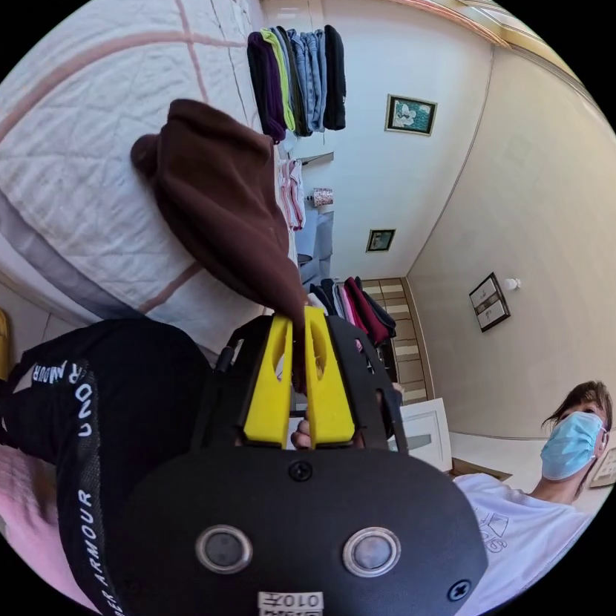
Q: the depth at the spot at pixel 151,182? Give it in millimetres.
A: Around 112 mm.
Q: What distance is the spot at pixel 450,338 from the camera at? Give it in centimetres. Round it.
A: Around 347 cm.
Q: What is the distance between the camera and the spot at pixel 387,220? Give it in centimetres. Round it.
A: Around 349 cm.
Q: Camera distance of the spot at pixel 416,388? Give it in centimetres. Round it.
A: Around 424 cm.
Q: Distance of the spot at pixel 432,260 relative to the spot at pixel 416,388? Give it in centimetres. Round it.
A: Around 282 cm.
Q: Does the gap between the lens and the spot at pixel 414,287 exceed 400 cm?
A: Yes.
